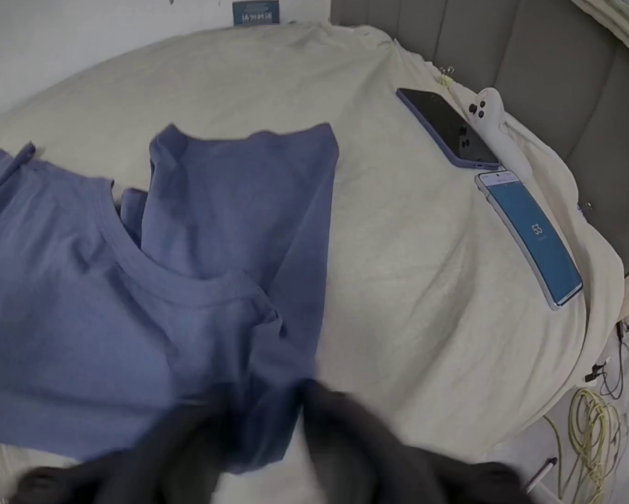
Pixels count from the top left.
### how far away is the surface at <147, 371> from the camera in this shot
Its depth is about 152 mm.

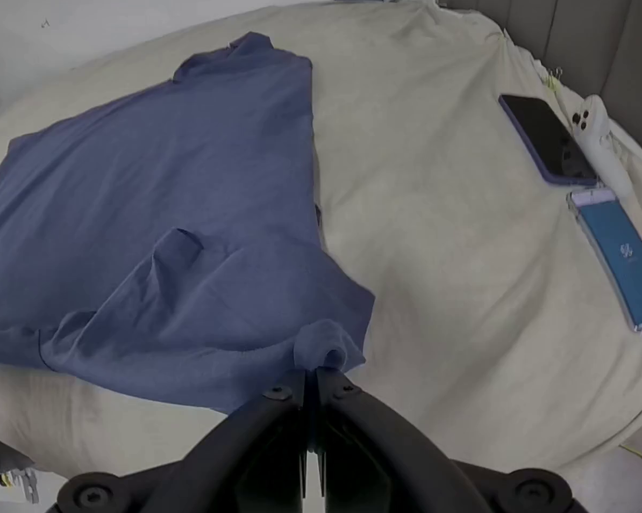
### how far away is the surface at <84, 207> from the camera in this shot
Its depth is about 280 mm.

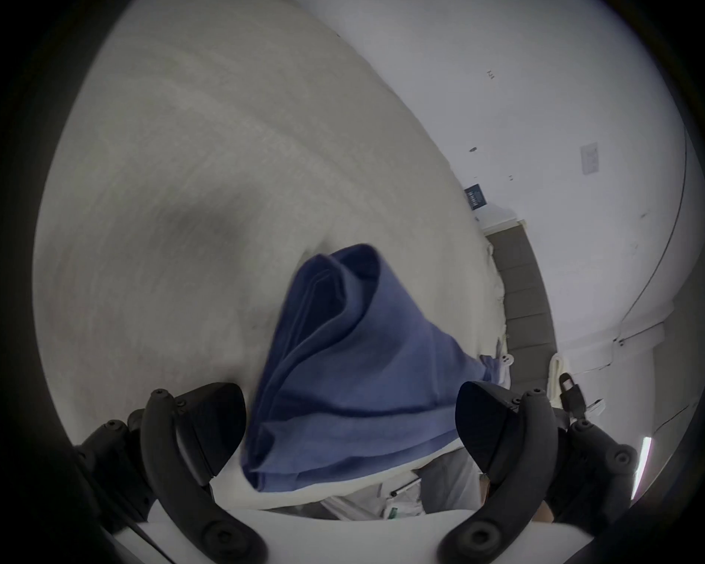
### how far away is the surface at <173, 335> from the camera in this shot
Its depth is about 67 mm.

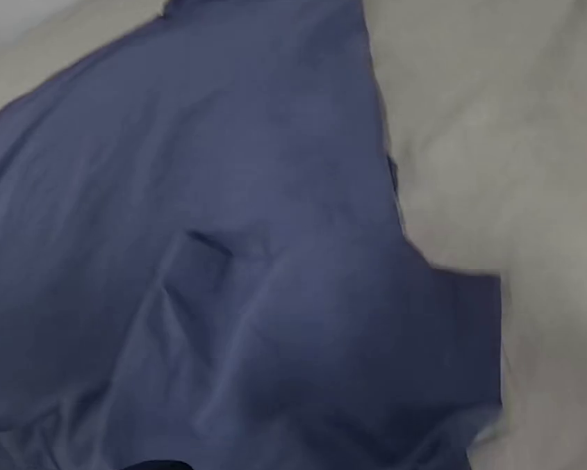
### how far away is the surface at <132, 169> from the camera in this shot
Its depth is about 289 mm.

